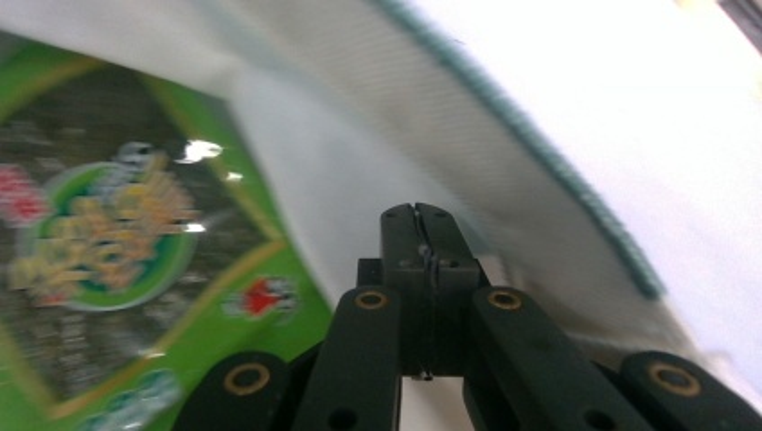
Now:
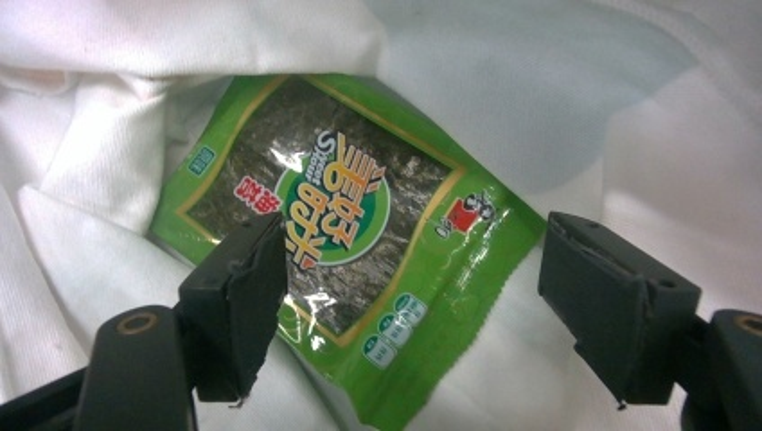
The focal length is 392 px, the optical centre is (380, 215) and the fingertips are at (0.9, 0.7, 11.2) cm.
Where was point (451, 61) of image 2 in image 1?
[304, 128]
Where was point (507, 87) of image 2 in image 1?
[345, 182]
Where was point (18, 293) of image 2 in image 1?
out of view
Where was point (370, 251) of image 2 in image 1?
[140, 305]
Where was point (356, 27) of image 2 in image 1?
[208, 45]
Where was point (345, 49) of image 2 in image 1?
[190, 62]
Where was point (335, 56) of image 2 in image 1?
[175, 64]
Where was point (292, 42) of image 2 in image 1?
[112, 28]
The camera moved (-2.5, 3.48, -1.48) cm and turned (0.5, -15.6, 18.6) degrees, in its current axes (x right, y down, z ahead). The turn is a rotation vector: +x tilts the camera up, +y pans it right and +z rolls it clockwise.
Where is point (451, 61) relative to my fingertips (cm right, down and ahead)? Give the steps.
Same point in image 1: (304, 128)
Lens distortion: small
Without the rotation = (304, 128) rotated by (-0.5, 15.6, -18.6) degrees = (387, 145)
Shift in y = 145 − 61 = 84 px
Pixels from centre = 145 − 215 = -70 px
Depth = (focal length × move down − pixels from centre × move ahead) / shift = (392 × 3.48 − (-70) × (-1.48)) / 84 = (1364.16 − 103.6) / 84 = 1260.56 / 84 = 15.0 cm
Right of the camera = (x − centre x) × depth / focal length = (451 − 380) × 15.0 / 392 = 2.7 cm
Down from the camera = (y − centre y) × depth / focal length = (61 − 215) × 15.0 / 392 = -5.9 cm
Offset = (right, down, depth) − fingertips = (2.7, -5.9, 15.0) − (0.9, 0.7, 11.2) = (1.8, -6.6, 3.8) cm
Would closing now pinch that exact spot? no
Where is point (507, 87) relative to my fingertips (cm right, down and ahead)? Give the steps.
Same point in image 1: (345, 182)
Lens distortion: small
Without the rotation = (345, 182) rotated by (-0.5, 15.6, -18.6) degrees = (442, 181)
Shift in y = 181 − 87 = 94 px
Pixels from centre = 181 − 215 = -34 px
Depth = (focal length × move down − pixels from centre × move ahead) / shift = (392 × 3.48 − (-34) × (-1.48)) / 94 = (1364.16 − 50.32) / 94 = 1313.84 / 94 = 14.0 cm
Right of the camera = (x − centre x) × depth / focal length = (507 − 380) × 14.0 / 392 = 4.5 cm
Down from the camera = (y − centre y) × depth / focal length = (87 − 215) × 14.0 / 392 = -4.6 cm
Offset = (right, down, depth) − fingertips = (4.5, -4.6, 14.0) − (0.9, 0.7, 11.2) = (3.6, -5.3, 2.8) cm
Would closing now pinch that exact spot? no
